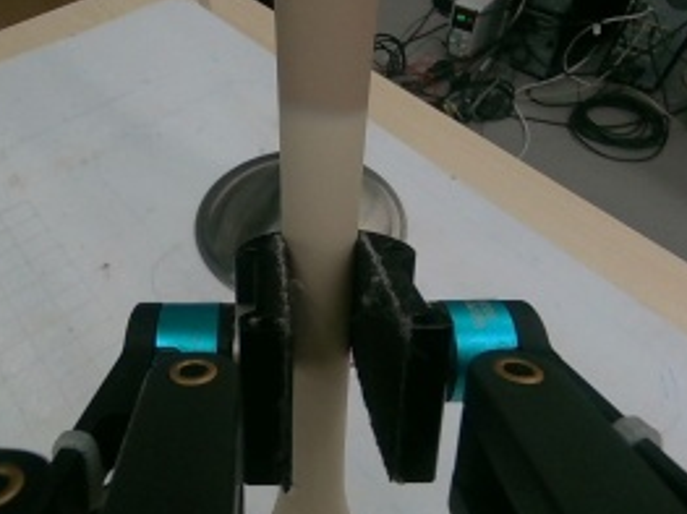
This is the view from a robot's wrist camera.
Q: The spot at pixel [434, 134] is how far from the camera?
A. 49.7 centimeters B. 133.2 centimeters C. 81.3 centimeters D. 218.1 centimeters
A: A
Q: Find the distance between the spot at pixel [633, 301] and the camera.
A. 24.4 centimeters B. 37.8 centimeters
A: B
Q: Tell me if the spot at pixel [528, 100] is nearer to the camera than 300 centimeters.
A. Yes B. No
A: A
Q: Can you measure the spot at pixel [633, 301] to the spot at pixel [90, 69]?
A. 48.9 centimeters B. 24.8 centimeters C. 17.6 centimeters D. 34.8 centimeters
A: A
Q: distance the spot at pixel [528, 100] and the spot at pixel [471, 246]
A. 306.0 centimeters B. 134.4 centimeters C. 202.8 centimeters D. 89.1 centimeters
A: B
Q: What is the distance between the camera and the spot at pixel [675, 84]?
A. 611.9 centimeters B. 319.5 centimeters C. 87.1 centimeters D. 166.8 centimeters
A: D
Q: Along the viewing direction, how far away is the spot at pixel [90, 69]?
A. 110.3 centimeters B. 51.8 centimeters C. 24.3 centimeters D. 235.1 centimeters
A: B
